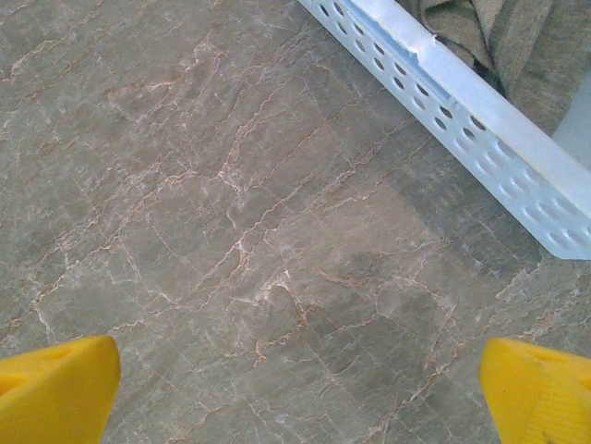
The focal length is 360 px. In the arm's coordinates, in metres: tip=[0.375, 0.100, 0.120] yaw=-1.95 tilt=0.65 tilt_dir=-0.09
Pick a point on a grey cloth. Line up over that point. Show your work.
Grey cloth: at (528, 46)
Spot straight below the gripper: (340, 316)
Gap right in the picture ≈ 0.095 m
Gap up in the picture ≈ 0.128 m
Picture right, in the arm's axes = (cos(yaw), sin(yaw)) = (cos(-1.95), sin(-1.95)) = (-0.370, -0.929)
Picture up, in the arm's axes = (-sin(yaw), cos(yaw)) = (0.929, -0.370)
Move = gap right × picture right + gap up × picture up = 0.095 × (-0.370, -0.929) + 0.128 × (0.929, -0.370) = (0.084, -0.136) m
New position = tip + move = (0.375, 0.100) + (0.084, -0.136) = (0.459, -0.036) m
Length of the move = √(0.084² + (-0.136)²) = 0.160 m
Lined up to begin with (within 0.02 m)? 0.160 ≥ 0.02, so no
